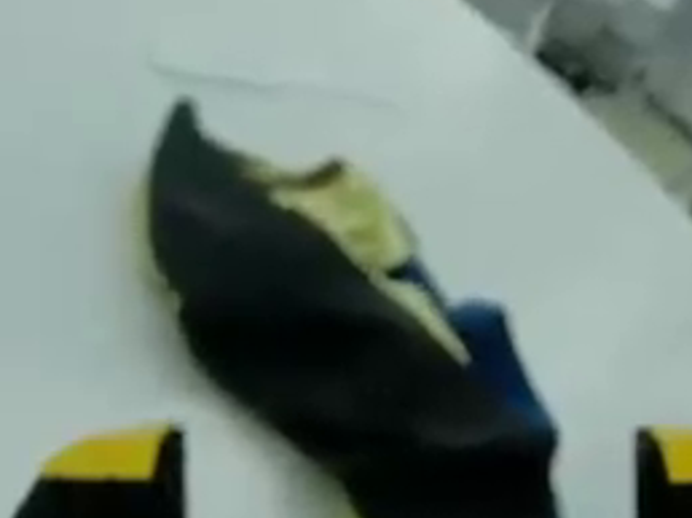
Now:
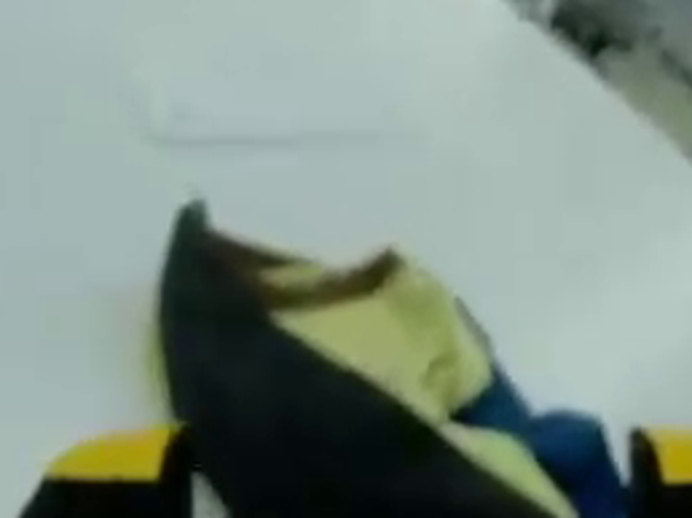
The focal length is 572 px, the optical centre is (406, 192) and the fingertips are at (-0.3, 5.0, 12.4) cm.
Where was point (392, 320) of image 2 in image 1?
[331, 202]
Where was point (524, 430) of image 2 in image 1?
[438, 307]
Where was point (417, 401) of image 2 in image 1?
[349, 251]
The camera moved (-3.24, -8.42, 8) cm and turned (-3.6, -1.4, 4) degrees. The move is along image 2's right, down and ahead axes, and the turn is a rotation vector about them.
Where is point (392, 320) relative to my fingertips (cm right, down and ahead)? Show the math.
Match in image 1: (331, 202)
Lens distortion: small
With the camera's turn undone = (331, 202) rotated by (3.6, 1.4, -4) degrees = (345, 171)
Shift in y = 171 - 320 = -149 px
Pixels from centre = 171 - 192 = -21 px
Depth = (focal length × move down - pixels from centre × move ahead) / shift = (572 × (-8.42) - (-21) × 8) / (-149) = (-4816.24 - (-168)) / (-149) = -4648.24 / (-149) = 31.2 cm
Right of the camera = (x - centre x) × depth / focal length = (392 - 406) × 31.2 / 572 = -0.8 cm
Down from the camera = (y - centre y) × depth / focal length = (320 - 192) × 31.2 / 572 = 7.0 cm
Offset = (right, down, depth) - fingertips = (-0.8, 7.0, 31.2) - (-0.3, 5.0, 12.4) = (-0.5, 2.0, 18.8) cm
Between the fingers? no
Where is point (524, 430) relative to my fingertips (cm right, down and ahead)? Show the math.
Match in image 1: (438, 307)
Lens distortion: too large to triangulate
Depth ≈ 30.1 cm
Right of the camera ≈ 6.7 cm
Down from the camera ≈ 13.6 cm
Offset = (right, down, depth) - fingertips = (6.7, 13.6, 30.1) - (-0.3, 5.0, 12.4) = (7.0, 8.6, 17.7) cm
Between the fingers? no
